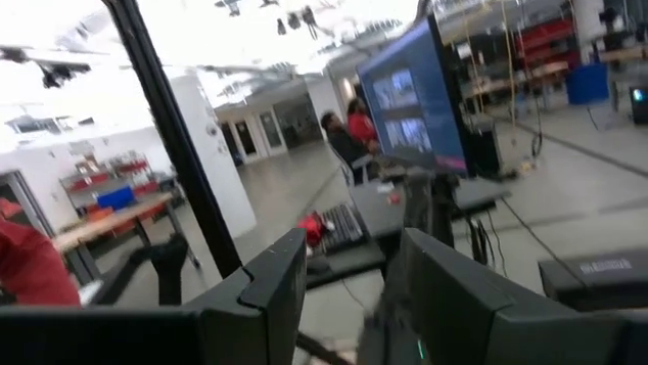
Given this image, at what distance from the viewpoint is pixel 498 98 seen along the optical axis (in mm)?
5721

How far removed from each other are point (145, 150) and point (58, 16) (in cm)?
214.7

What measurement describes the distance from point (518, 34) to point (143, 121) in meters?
6.07

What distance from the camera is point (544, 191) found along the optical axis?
334.3cm

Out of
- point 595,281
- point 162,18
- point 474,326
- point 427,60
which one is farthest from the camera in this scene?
point 162,18

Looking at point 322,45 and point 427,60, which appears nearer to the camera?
point 427,60

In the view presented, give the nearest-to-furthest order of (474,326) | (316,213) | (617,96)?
(474,326), (316,213), (617,96)

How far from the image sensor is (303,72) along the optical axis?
5.29 metres

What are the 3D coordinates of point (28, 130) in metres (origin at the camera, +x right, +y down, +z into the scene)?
(-3.734, -0.658, 4.143)

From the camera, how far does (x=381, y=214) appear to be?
1.16 metres

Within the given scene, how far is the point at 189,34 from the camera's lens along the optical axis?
13.175ft

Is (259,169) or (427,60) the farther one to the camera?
(259,169)

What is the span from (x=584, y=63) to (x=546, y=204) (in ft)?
12.12

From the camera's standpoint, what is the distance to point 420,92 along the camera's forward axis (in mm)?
947

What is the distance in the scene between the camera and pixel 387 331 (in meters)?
0.31

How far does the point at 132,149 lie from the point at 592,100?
7.26m

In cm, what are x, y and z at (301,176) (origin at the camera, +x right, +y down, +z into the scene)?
(-37.9, -10.0, 548.5)

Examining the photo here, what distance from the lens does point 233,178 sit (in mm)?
4377

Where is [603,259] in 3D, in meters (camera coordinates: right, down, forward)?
(1.558, 0.427, 1.829)

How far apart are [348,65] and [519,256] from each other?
12.575 feet

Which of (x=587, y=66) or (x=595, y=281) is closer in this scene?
(x=595, y=281)

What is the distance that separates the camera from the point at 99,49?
3273mm

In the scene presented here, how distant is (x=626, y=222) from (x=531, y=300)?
3326mm
